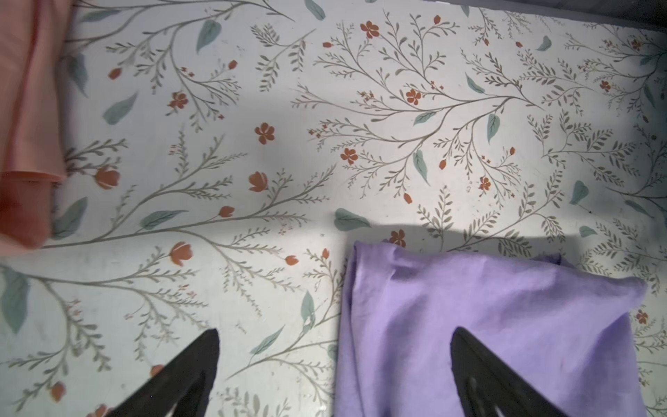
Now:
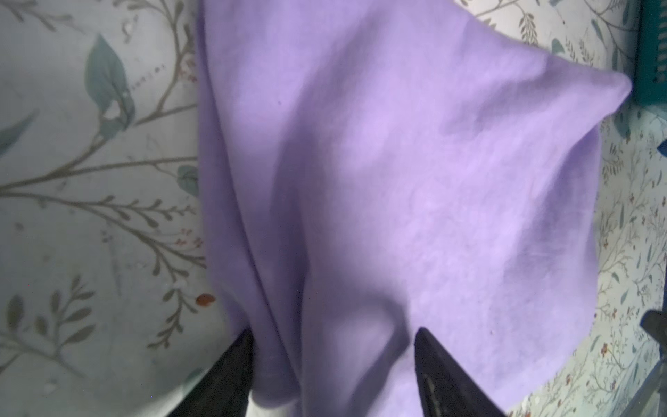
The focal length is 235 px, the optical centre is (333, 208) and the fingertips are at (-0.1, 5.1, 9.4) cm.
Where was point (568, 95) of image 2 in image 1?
[575, 304]
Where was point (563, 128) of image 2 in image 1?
[579, 324]
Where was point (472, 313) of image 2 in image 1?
out of view
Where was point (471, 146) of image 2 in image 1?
[497, 337]
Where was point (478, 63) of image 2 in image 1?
[496, 284]
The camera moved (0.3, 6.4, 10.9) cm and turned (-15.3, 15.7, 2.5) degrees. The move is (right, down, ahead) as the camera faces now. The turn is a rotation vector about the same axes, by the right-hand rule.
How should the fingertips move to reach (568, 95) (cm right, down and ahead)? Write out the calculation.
Same point in image 1: (575, 304)
Lens distortion: small, but non-square pixels can throw off triangulation
Depth: about 11.1 cm
Right of the camera: about 11.1 cm
Down from the camera: about -5.0 cm
Offset = (right, down, depth) - fingertips = (11.1, -5.0, 11.1) - (-0.1, 5.1, 9.4) = (11.2, -10.1, 1.7) cm
Is that point where the fingertips would close? no
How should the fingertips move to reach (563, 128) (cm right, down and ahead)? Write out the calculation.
Same point in image 1: (579, 324)
Lens distortion: small, but non-square pixels can throw off triangulation
Depth: about 11.9 cm
Right of the camera: about 11.7 cm
Down from the camera: about -3.8 cm
Offset = (right, down, depth) - fingertips = (11.7, -3.8, 11.9) - (-0.1, 5.1, 9.4) = (11.8, -8.9, 2.5) cm
Is that point where the fingertips would close? no
